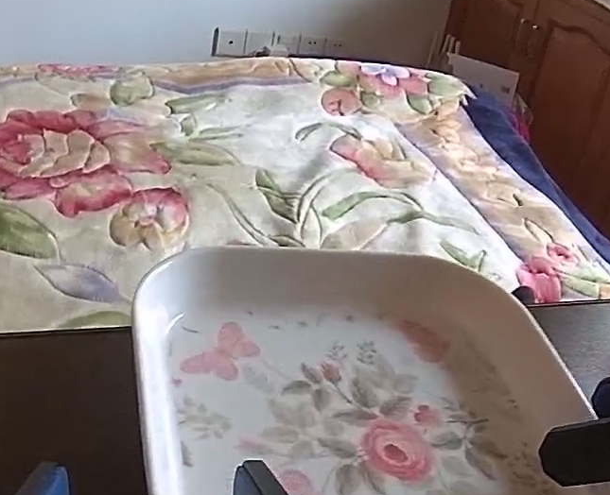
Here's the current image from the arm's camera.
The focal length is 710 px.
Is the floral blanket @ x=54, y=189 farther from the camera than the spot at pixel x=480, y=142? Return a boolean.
false
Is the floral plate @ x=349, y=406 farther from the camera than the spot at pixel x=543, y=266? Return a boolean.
false
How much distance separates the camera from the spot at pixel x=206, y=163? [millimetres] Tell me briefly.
The z-distance from the camera to the spot at pixel x=206, y=163 is 920 millimetres.
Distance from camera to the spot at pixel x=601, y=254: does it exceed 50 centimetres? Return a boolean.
true
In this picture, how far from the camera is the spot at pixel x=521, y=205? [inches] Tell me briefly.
From the viewpoint of this photo, the spot at pixel x=521, y=205 is 40.6 inches away.
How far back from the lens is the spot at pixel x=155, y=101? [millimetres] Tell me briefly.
The spot at pixel x=155, y=101 appears at a camera distance of 1058 millimetres.
